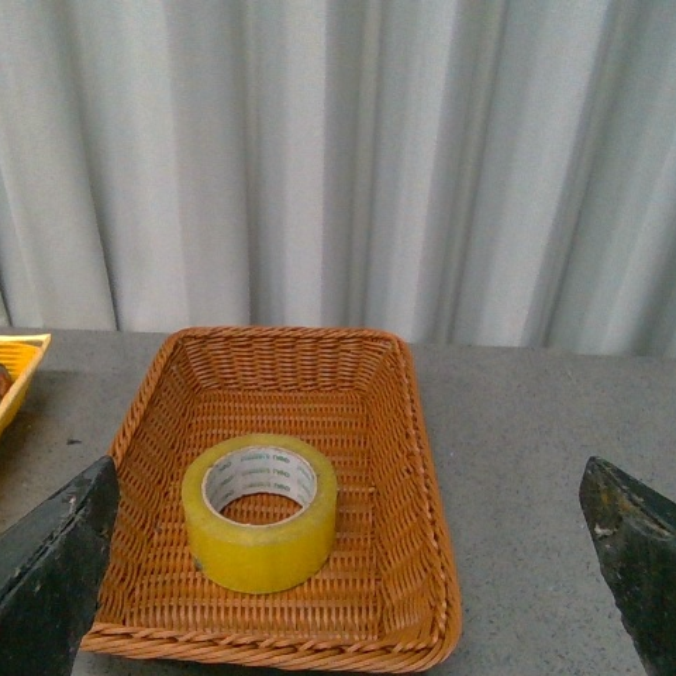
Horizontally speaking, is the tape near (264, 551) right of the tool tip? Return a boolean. False
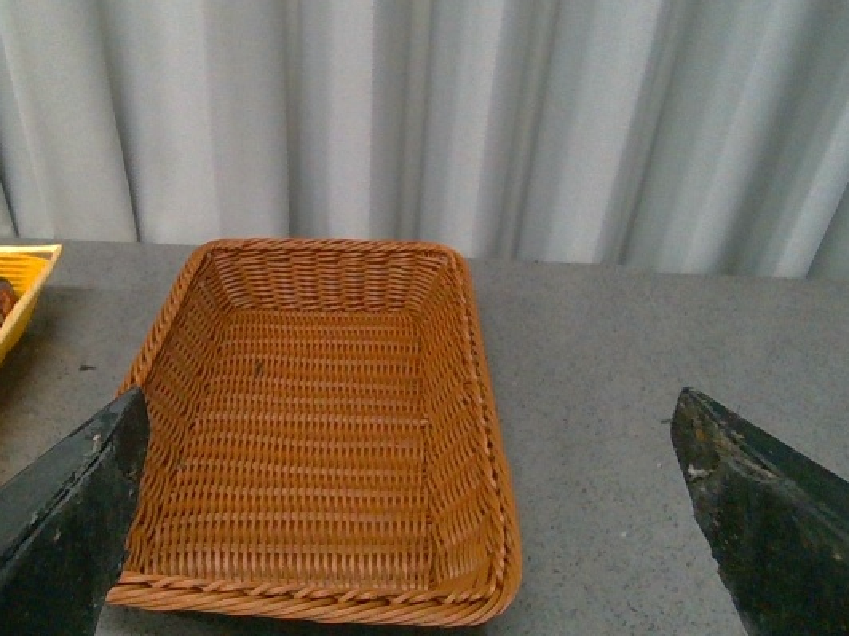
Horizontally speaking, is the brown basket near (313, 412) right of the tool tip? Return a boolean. False
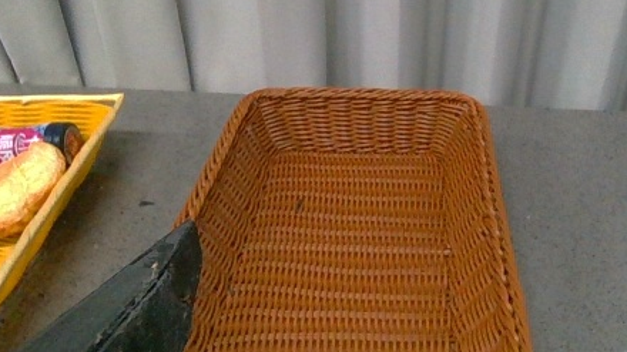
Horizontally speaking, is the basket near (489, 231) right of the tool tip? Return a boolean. True
